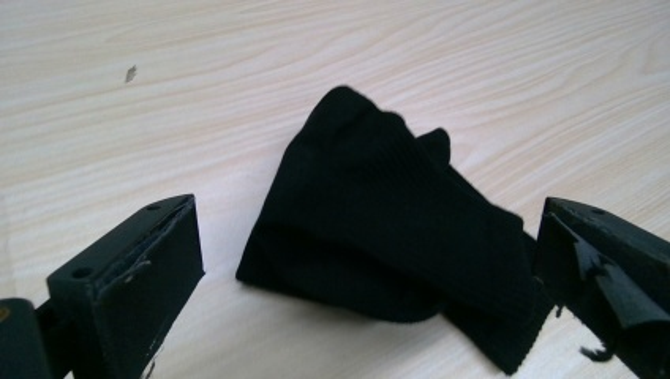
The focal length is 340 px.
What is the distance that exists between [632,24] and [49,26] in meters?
0.51

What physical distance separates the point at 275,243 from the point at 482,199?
0.410 ft

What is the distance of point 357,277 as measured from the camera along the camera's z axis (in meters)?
0.17

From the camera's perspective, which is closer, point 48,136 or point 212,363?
point 212,363

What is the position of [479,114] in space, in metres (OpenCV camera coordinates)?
(0.105, -0.055, 0.250)

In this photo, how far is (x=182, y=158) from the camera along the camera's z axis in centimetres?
20.2

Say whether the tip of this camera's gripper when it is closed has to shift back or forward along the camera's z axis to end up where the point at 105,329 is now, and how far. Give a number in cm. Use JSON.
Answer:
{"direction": "back", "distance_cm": 5.8}

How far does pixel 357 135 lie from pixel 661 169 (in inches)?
8.88

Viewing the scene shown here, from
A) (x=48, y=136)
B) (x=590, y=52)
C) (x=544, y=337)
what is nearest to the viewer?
(x=544, y=337)

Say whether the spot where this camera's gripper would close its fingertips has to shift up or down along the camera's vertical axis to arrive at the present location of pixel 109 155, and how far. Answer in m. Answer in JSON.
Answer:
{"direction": "up", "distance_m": 0.027}

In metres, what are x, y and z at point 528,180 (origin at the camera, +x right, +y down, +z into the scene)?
(0.127, -0.006, 0.225)

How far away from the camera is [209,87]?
9.13 inches

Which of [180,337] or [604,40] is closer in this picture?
[180,337]

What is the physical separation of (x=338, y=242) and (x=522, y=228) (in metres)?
0.11

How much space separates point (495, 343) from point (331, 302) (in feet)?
0.28

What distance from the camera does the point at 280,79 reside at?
0.24 meters

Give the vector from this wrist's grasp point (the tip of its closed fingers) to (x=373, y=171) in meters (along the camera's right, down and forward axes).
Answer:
(0.011, -0.017, 0.074)

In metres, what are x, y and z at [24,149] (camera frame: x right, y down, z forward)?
(-0.177, -0.023, 0.194)

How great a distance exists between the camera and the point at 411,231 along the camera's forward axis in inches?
7.01

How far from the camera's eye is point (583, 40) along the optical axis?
315mm

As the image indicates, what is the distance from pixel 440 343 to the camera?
0.17m

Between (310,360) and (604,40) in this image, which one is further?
(604,40)

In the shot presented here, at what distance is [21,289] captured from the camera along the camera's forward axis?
159 mm

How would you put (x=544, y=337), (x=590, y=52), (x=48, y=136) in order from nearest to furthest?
1. (x=544, y=337)
2. (x=48, y=136)
3. (x=590, y=52)

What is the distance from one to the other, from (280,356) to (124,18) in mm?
265

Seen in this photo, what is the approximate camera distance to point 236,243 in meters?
0.18

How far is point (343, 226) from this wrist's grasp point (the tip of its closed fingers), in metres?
0.06
